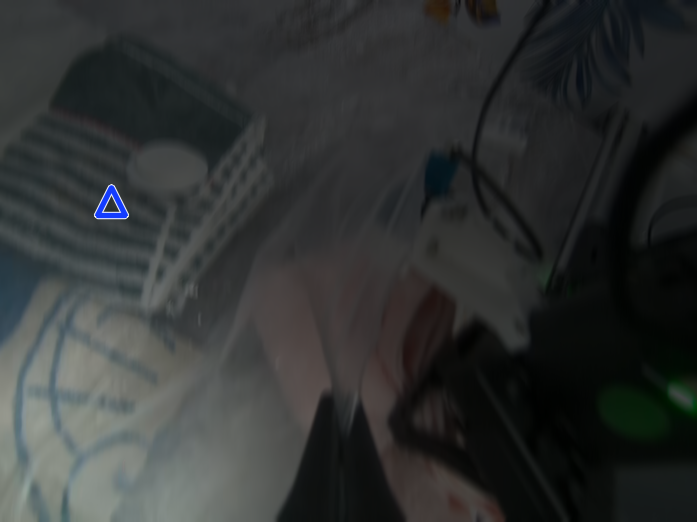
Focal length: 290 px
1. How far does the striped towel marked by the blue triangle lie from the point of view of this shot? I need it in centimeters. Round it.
25
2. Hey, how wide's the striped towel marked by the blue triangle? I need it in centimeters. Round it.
20
